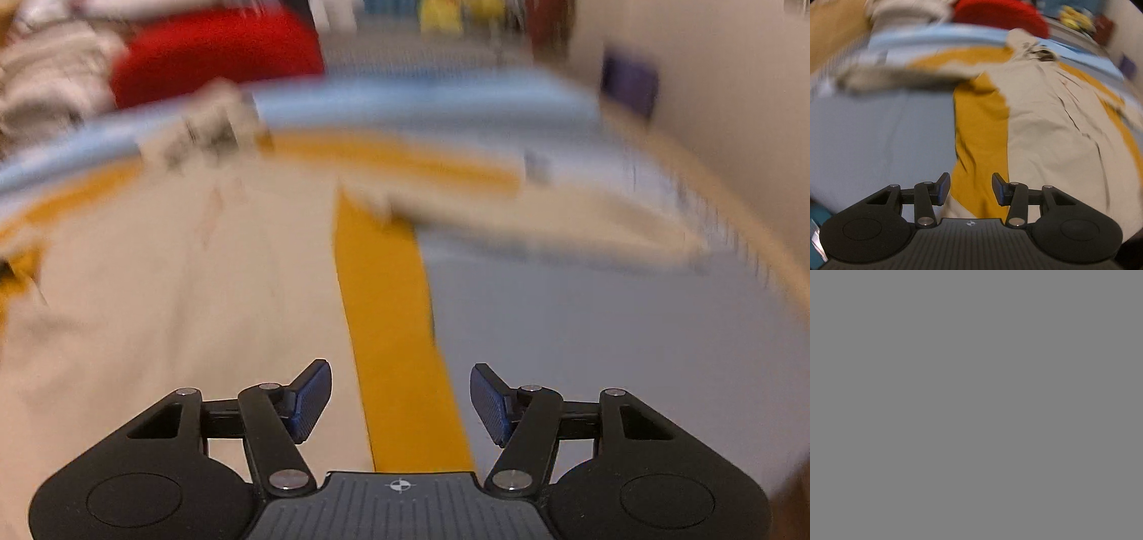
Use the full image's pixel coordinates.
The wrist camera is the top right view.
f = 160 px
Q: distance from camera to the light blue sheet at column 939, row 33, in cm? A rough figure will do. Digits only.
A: 62
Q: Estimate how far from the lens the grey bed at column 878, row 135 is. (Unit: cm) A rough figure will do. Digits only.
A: 26
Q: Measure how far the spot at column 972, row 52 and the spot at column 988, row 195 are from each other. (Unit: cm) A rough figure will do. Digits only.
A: 47
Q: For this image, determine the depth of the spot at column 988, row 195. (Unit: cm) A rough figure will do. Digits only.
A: 21
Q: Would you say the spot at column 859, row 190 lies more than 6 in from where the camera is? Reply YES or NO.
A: YES
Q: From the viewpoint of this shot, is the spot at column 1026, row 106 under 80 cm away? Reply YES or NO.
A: YES
